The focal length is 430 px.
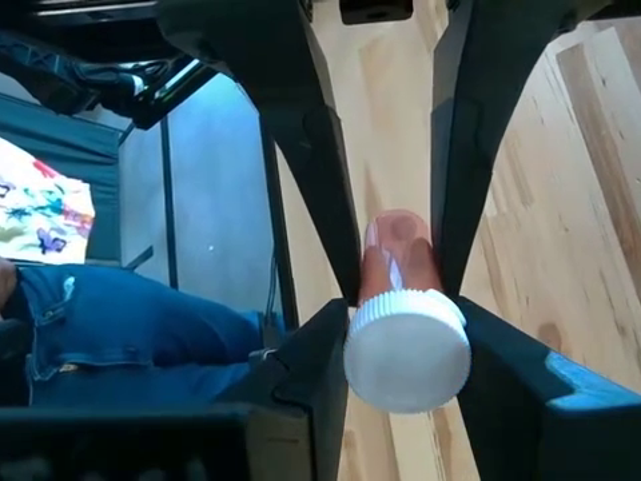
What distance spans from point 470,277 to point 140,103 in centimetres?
57.7

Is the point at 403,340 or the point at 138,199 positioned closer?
the point at 403,340

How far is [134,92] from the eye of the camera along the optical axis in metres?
0.679

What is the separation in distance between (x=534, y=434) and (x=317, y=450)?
0.105 ft

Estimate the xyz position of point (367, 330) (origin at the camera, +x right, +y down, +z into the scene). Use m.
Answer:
(0.009, 0.018, 0.084)

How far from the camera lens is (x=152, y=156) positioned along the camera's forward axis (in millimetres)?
2267

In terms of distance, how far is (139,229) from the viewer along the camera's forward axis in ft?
7.405

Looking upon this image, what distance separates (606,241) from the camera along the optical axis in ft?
0.966

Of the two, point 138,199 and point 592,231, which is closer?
point 592,231

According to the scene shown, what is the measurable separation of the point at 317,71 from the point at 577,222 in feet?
0.965

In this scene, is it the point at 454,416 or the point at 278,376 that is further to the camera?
the point at 454,416

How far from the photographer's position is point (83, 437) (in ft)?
0.122

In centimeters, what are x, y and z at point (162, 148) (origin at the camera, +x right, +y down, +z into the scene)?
(-77.7, -45.3, 222.2)

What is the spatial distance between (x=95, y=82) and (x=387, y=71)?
1.378ft

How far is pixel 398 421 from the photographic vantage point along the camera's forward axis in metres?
0.385

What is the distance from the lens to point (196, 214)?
1963 mm

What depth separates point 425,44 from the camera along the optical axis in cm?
41.6

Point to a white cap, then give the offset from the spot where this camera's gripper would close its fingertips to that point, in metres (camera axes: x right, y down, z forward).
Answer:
(406,350), offset (-0.004, 0.003, -0.023)
